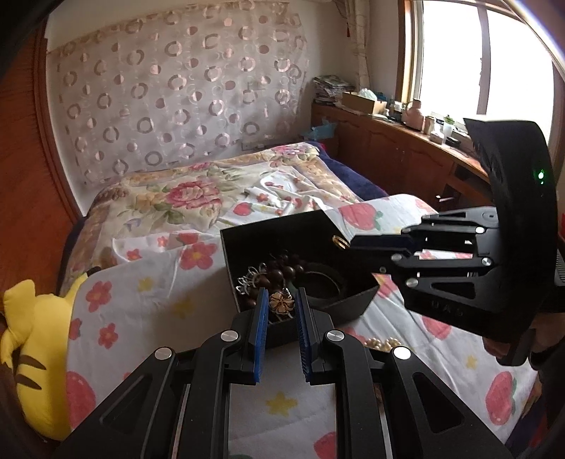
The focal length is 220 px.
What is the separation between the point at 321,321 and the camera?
3.47 inches

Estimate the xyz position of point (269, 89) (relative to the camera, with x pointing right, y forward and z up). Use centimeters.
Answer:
(-11.1, 162.3, 136.0)

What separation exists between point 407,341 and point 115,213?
3.552 ft

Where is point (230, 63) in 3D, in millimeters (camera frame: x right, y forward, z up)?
(-434, 1335, 1480)

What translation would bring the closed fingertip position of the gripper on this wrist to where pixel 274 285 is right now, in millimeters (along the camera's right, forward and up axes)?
(-7, 85, -11)

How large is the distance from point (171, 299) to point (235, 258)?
0.315ft

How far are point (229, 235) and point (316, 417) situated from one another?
208 mm

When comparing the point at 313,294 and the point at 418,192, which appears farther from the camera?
the point at 418,192

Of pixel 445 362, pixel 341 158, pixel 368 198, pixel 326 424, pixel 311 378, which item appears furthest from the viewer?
pixel 341 158

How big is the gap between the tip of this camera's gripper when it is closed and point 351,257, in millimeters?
67

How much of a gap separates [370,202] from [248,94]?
1.775 metres

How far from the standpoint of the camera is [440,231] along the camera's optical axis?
134 millimetres

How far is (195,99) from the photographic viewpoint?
1.434 m

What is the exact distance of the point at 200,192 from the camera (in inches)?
37.18

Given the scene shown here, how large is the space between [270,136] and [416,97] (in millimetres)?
1459

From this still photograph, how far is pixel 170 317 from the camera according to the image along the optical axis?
0.702 feet

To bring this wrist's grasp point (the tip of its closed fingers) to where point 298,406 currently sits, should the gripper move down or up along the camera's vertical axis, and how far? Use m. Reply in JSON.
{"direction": "down", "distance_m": 0.112}

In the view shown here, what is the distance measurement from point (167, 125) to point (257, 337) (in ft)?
6.420

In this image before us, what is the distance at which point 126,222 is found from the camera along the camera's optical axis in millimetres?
741

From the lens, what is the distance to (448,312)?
7.9cm

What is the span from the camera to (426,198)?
1179mm

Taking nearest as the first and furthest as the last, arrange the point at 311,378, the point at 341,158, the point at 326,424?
the point at 311,378, the point at 326,424, the point at 341,158

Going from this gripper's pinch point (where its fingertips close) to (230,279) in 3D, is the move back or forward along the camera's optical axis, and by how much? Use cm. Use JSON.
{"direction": "forward", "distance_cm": 5.8}

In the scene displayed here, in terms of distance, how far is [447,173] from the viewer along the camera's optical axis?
0.971 m

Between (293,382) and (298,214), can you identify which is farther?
(298,214)

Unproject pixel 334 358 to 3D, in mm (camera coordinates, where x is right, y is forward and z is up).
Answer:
(19, 70, -43)
